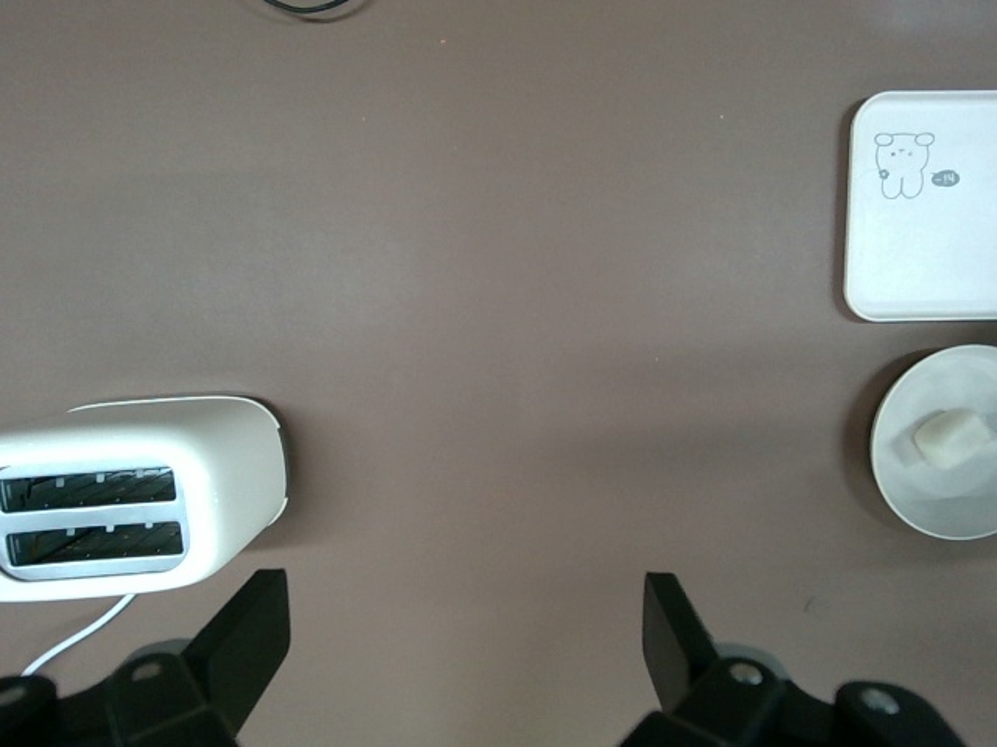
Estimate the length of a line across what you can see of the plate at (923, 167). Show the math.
Real size ≈ 22.0 cm
Edges: (920, 92), (920, 319)
Size in the image = 319 - 92 = 227 px
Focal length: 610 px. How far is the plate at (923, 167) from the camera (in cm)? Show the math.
Distance from the camera = focal length * real size / size in the image = 610 * 22.0 / 227 = 59.1 cm
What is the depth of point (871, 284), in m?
0.599
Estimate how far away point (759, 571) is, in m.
0.632
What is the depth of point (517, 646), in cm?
63.0
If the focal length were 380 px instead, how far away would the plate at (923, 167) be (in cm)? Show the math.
Distance from the camera = focal length * real size / size in the image = 380 * 22.0 / 227 = 36.8 cm
